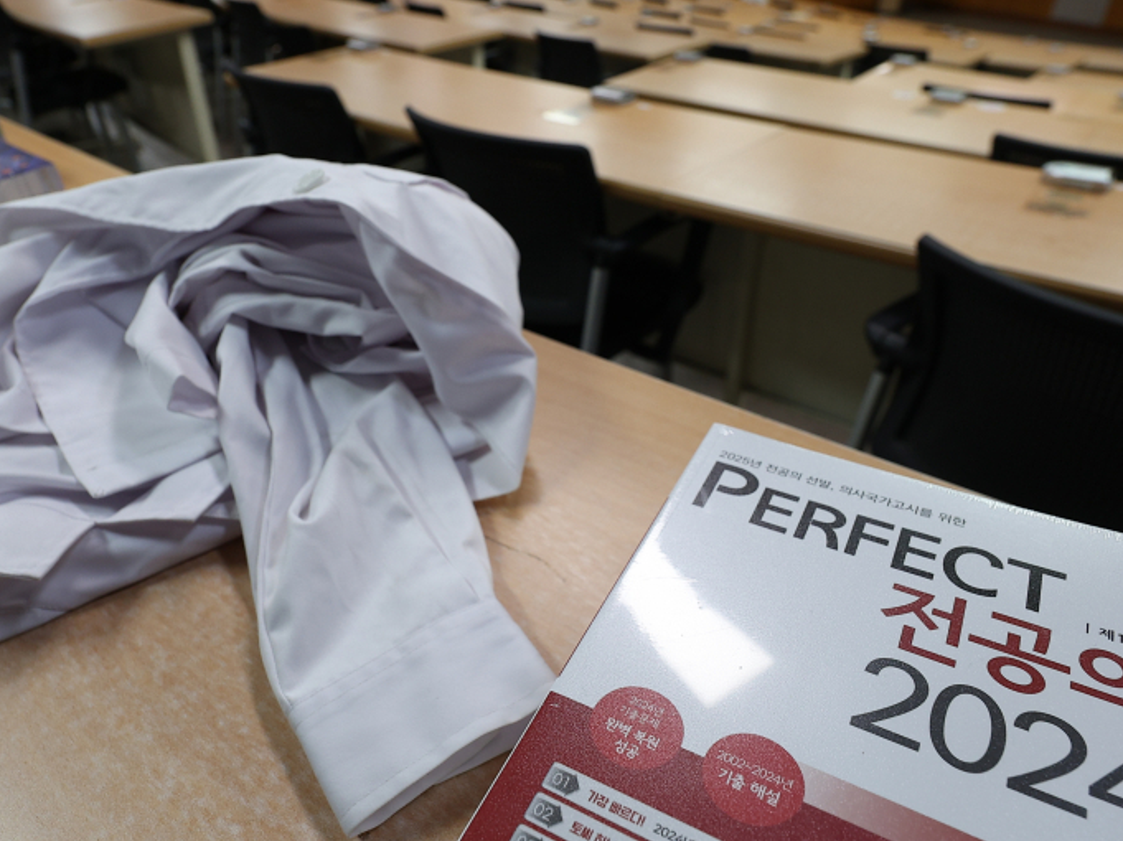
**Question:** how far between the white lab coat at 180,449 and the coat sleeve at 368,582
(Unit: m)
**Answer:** 0.140 m

